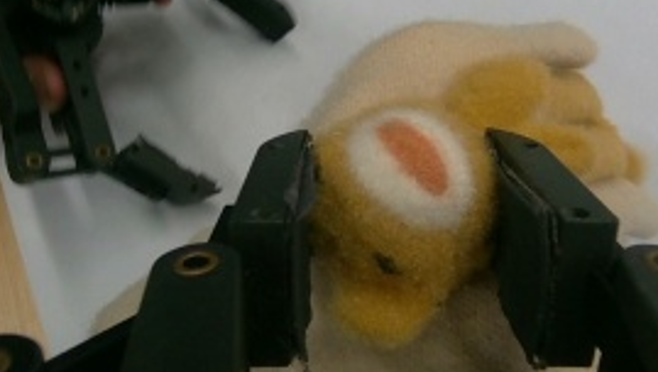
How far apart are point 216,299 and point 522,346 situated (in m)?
0.047

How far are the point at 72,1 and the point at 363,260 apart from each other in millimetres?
161

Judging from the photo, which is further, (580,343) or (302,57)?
(302,57)

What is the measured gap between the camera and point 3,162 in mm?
250

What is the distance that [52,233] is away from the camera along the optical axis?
0.232m

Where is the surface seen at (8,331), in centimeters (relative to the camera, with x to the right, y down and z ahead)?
(-12.3, 5.6, 21.4)

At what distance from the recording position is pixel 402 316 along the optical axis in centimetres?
8.6

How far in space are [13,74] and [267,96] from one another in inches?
4.29

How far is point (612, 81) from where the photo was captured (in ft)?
0.786

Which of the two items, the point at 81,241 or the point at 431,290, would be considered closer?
the point at 431,290

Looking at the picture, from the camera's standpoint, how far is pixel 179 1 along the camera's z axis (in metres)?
0.290

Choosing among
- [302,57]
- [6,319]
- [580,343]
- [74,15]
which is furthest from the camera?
[302,57]

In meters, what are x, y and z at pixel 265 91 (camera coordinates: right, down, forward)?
(-0.030, -0.046, 0.256)

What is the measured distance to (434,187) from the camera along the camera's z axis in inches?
3.44

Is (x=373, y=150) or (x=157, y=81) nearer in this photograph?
(x=373, y=150)

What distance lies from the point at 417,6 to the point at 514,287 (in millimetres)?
221

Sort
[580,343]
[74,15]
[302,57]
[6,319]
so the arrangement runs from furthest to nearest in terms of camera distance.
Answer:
1. [302,57]
2. [6,319]
3. [74,15]
4. [580,343]

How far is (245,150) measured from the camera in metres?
0.242

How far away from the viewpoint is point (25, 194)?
0.241m

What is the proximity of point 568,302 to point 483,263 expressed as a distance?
0.019 metres

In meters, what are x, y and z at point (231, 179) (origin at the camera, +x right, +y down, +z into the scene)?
(-0.042, -0.003, 0.235)

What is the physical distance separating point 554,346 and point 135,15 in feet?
0.911

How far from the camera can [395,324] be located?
0.282ft
